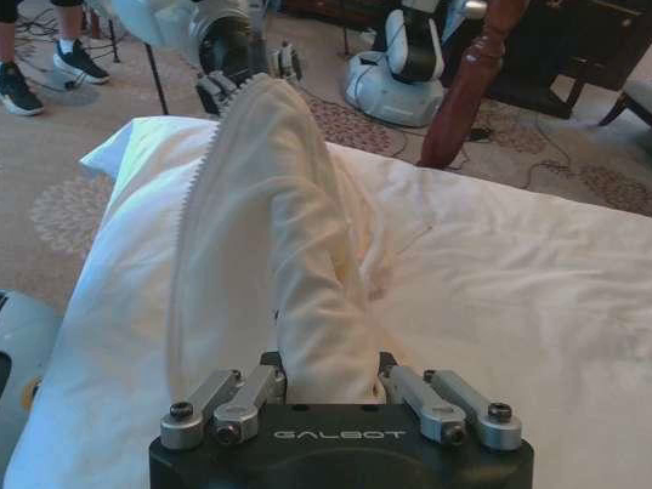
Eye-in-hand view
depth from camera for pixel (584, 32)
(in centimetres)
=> Estimated at 334.1 centimetres.
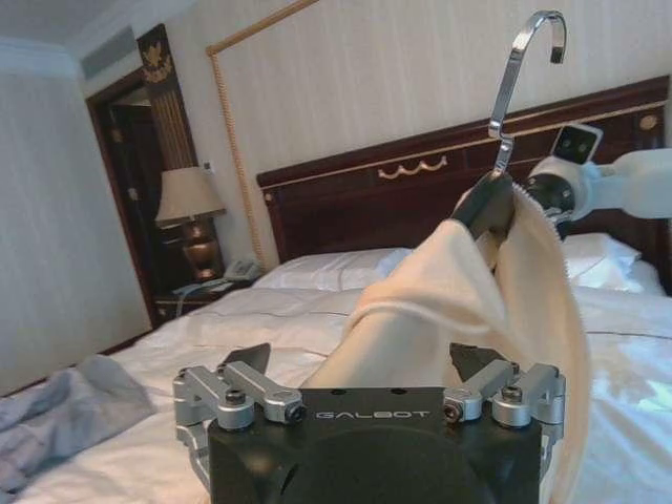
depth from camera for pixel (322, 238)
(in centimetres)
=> Estimated at 234.7 centimetres.
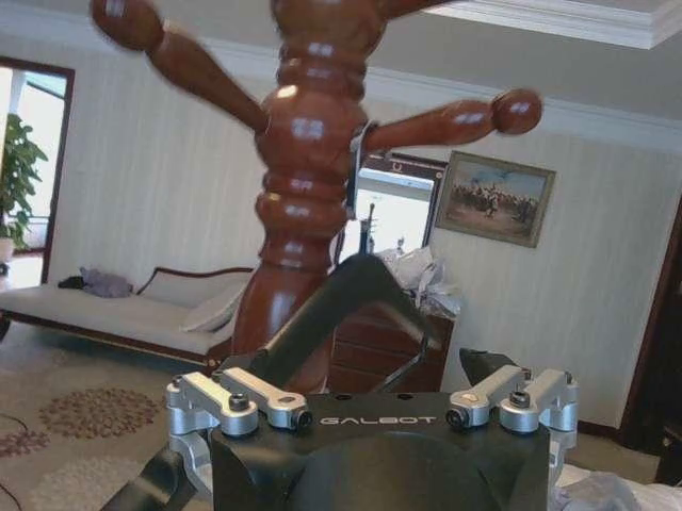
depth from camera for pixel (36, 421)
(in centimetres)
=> Estimated at 211.4 centimetres.
